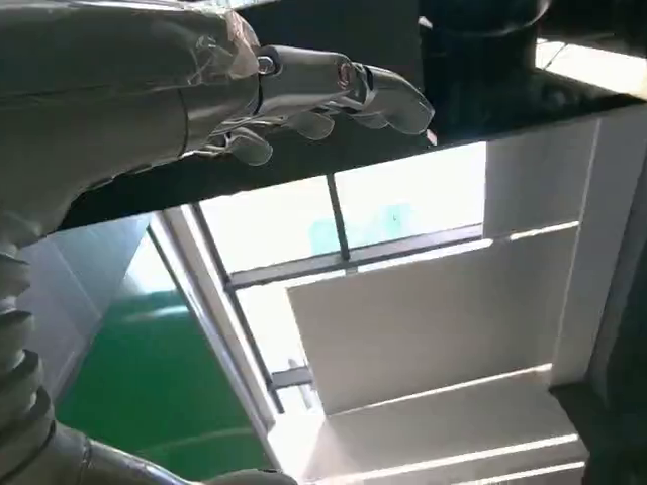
More than 0.57 feet between the camera and the surface at [599, 37]?
yep
Find the depth of the surface at [505, 270].
8.7 feet
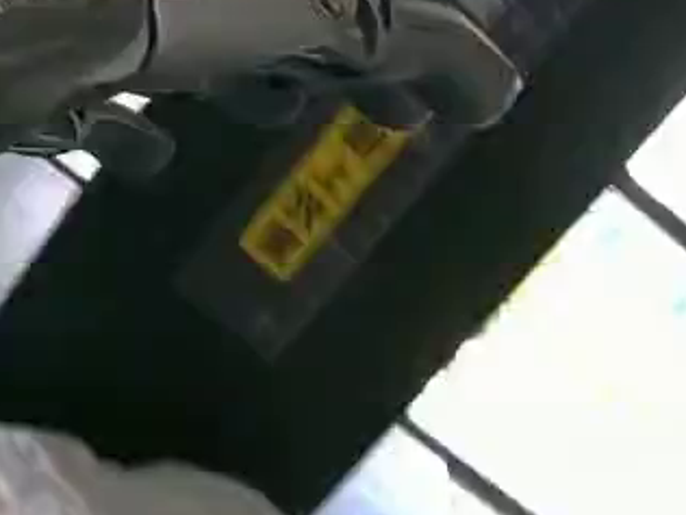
More than 14 feet between the camera and the surface at [580, 500]?
nope
Find the depth of the surface at [202, 500].
1.0 feet
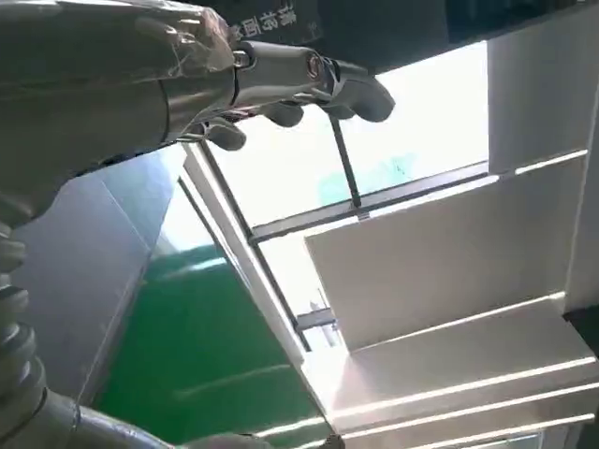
More than 3.3 feet between the camera and the surface at [526, 72]?
yep
Find the depth of the surface at [447, 102].
7.4 feet
